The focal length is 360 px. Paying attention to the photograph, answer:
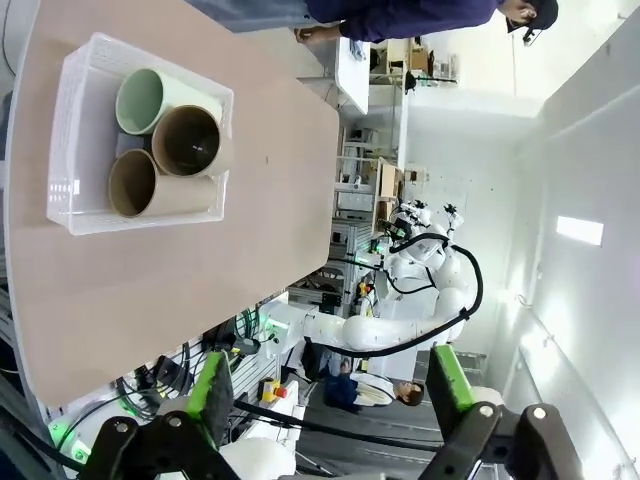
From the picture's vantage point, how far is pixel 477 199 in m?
4.87

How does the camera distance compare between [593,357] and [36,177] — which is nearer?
[36,177]

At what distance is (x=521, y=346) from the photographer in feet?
11.42

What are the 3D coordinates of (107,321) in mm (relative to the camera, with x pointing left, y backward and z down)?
(295, -439, 107)

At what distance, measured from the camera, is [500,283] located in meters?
4.87

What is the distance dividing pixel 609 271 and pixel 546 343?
1199 mm

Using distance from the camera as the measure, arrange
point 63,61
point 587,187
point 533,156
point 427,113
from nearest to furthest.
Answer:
point 63,61, point 587,187, point 533,156, point 427,113

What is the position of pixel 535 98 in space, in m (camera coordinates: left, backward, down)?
(-2.489, -3.418, -1.685)

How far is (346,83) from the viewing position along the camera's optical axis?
56.55 inches

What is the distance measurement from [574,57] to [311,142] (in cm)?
469.0

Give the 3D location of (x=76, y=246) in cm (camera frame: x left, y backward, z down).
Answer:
(30.1, -38.0, 0.2)

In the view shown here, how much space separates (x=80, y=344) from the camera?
0.39m

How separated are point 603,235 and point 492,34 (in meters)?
3.45

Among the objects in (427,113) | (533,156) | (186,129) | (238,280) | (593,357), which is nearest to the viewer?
(186,129)

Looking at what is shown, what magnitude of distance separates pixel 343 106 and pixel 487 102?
1.88 metres

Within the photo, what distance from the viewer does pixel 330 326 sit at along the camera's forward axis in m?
1.22

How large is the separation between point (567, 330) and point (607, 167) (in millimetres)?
1394

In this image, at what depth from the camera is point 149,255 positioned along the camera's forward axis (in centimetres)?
51.2

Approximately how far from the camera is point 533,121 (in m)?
3.56

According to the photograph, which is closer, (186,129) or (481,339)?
(186,129)

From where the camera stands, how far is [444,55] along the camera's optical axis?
14.411 feet

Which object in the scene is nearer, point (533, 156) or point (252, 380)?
point (252, 380)

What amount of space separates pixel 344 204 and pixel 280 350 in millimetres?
3202
